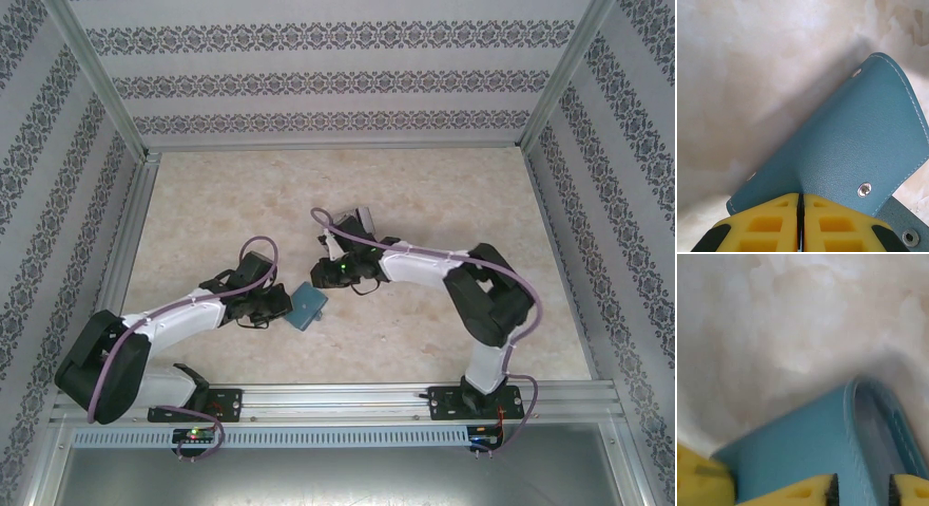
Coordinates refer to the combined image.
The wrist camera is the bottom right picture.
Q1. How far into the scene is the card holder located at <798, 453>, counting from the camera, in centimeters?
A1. ~14 cm

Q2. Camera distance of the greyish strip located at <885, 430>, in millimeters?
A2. ~127 mm

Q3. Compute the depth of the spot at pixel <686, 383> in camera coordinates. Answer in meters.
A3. ~0.23 m

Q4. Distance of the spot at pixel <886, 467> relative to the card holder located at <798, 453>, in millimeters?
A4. ~37 mm

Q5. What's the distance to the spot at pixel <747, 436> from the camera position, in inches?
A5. ~7 in

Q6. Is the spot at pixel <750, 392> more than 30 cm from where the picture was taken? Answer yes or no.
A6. no

